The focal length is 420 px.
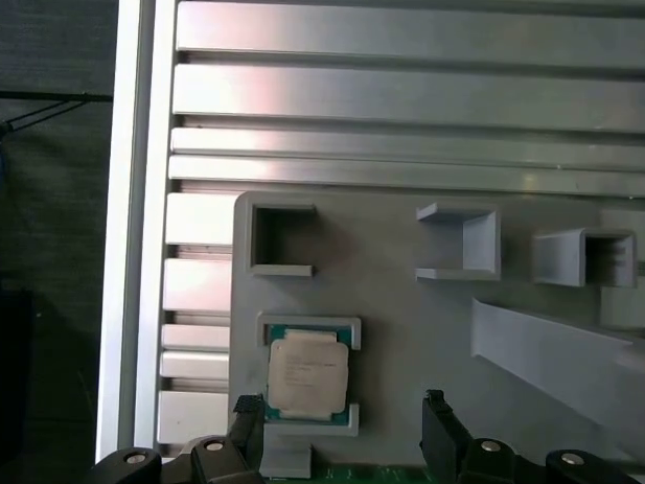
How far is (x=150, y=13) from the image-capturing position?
0.840 feet

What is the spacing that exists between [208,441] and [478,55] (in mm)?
256

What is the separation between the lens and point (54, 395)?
1082 millimetres

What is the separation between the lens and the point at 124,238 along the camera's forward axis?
0.818 ft

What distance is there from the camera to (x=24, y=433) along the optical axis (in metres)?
1.08

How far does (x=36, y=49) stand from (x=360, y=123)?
128.6cm

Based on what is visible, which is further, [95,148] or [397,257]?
[95,148]

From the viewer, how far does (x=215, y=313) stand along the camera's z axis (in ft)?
0.82

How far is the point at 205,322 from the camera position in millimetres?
251

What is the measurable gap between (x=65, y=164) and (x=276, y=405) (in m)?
1.17

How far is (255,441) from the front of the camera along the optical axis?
125 millimetres

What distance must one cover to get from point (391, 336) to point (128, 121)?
0.20 m

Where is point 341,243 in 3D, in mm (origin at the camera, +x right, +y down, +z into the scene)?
(11, 1, 244)

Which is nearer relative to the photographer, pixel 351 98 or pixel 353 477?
pixel 353 477

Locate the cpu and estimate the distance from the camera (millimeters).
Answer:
(311,376), 225 millimeters

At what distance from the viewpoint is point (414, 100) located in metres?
0.25

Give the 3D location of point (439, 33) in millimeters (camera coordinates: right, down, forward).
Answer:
(72, -128, 256)

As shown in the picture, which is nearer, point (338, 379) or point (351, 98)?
point (338, 379)
